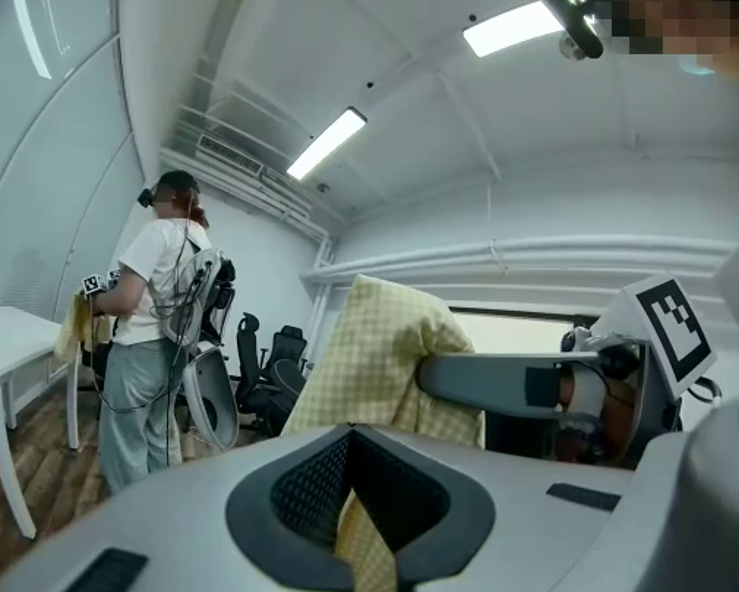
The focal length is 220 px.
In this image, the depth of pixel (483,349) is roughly 2.34 m.
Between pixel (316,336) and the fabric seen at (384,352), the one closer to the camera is the fabric seen at (384,352).
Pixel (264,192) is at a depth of 3.16 m.
